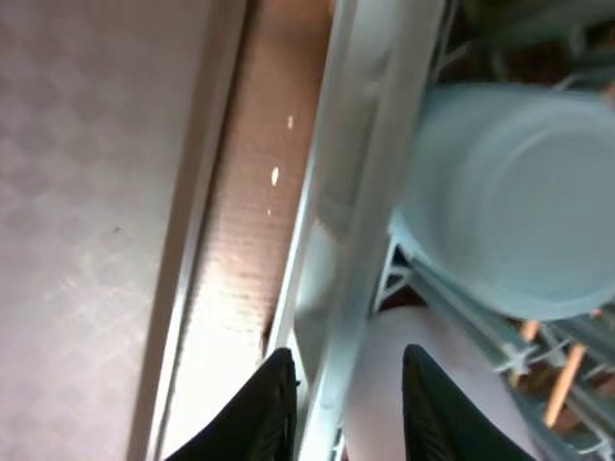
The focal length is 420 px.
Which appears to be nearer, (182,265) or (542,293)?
(542,293)

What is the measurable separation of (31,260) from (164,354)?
7.0cm

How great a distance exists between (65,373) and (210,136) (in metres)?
0.13

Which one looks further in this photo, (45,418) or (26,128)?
(45,418)

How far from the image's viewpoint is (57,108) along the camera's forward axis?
172 millimetres

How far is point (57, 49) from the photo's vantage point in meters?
0.17

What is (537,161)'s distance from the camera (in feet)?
0.29

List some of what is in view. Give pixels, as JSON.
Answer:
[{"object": "light blue cup", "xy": [536, 197]}, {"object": "pink cup", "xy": [376, 386]}, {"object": "dishwasher rack", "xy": [344, 192]}]

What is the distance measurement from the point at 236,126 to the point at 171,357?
0.11 meters

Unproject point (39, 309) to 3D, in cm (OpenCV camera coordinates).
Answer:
(-11.7, 3.5, 19.1)

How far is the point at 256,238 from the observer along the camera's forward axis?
194 millimetres

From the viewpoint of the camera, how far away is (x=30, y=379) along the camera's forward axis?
19.9 cm

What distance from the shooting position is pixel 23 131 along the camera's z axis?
173 mm

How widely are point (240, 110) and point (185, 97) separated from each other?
2.3 cm

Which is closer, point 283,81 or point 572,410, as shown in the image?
point 283,81

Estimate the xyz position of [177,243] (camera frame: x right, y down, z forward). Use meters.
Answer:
(-0.058, 0.006, 0.190)

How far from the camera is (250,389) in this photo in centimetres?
7.7

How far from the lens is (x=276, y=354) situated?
0.09 metres
